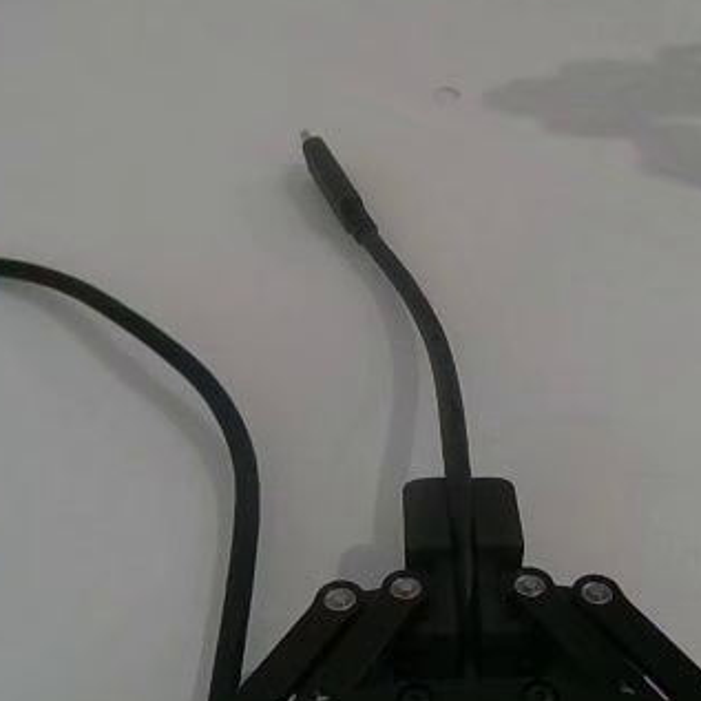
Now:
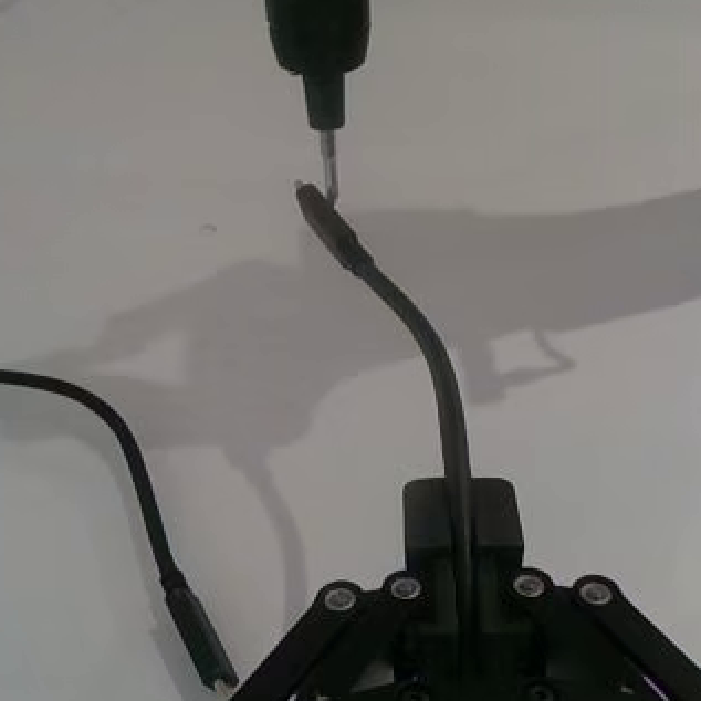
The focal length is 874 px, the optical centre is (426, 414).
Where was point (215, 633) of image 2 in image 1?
hidden
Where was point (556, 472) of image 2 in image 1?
out of view
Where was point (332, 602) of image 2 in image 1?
on the gripper
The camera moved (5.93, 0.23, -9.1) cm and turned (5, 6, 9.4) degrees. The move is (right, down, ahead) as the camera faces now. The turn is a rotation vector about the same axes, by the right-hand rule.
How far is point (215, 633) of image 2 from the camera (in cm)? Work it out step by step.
In image 1: hidden, so can't triangulate
Depth by eye ≈ 24.1 cm
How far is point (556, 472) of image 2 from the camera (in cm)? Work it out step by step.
In image 1: out of view, so can't triangulate
Depth by eye ≈ 27.4 cm
